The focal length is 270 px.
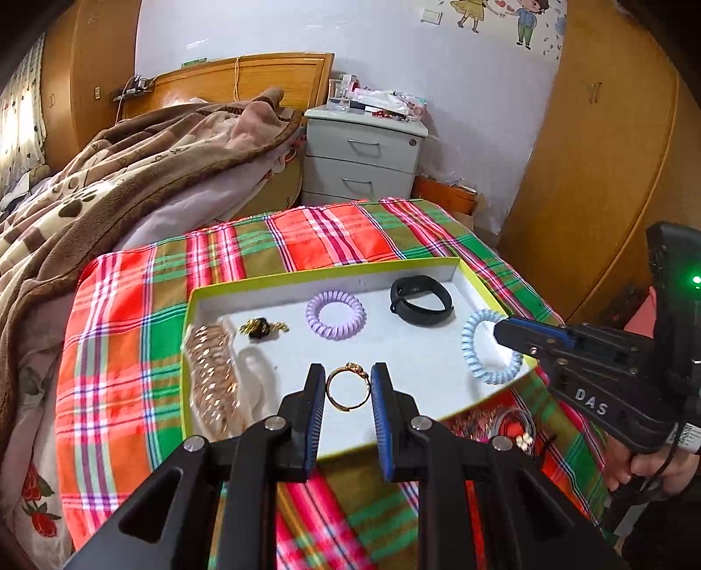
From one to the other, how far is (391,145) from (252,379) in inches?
32.75

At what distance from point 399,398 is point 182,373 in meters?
0.144

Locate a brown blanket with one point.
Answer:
[110, 175]

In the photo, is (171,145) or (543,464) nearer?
(543,464)

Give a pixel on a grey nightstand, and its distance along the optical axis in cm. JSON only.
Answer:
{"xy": [364, 153], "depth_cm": 79.2}

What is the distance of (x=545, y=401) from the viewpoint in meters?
0.205

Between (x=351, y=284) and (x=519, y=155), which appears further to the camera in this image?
(x=519, y=155)

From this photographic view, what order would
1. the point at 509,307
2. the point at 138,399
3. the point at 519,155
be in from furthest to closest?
1. the point at 519,155
2. the point at 509,307
3. the point at 138,399

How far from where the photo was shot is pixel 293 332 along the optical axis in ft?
0.743

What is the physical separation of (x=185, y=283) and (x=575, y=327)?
35.6 cm

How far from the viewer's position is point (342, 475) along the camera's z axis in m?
0.152

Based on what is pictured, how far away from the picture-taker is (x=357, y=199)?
91.1 centimetres

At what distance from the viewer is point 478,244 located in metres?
0.370

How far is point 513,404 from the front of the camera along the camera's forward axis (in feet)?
0.655

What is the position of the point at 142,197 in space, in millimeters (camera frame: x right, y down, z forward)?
(-390, -199, 375)

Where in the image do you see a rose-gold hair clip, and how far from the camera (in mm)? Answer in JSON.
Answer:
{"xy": [215, 373], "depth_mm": 143}

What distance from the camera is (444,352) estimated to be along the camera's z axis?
23.1cm

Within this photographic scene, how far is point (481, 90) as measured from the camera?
85.2 cm

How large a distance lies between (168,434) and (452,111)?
4.703 ft

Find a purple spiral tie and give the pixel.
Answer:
(335, 313)

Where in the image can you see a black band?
[421,300]

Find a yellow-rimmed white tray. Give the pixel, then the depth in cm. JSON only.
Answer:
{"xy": [324, 273], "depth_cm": 24.3}

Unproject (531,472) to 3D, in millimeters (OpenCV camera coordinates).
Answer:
(48, 45, 47)
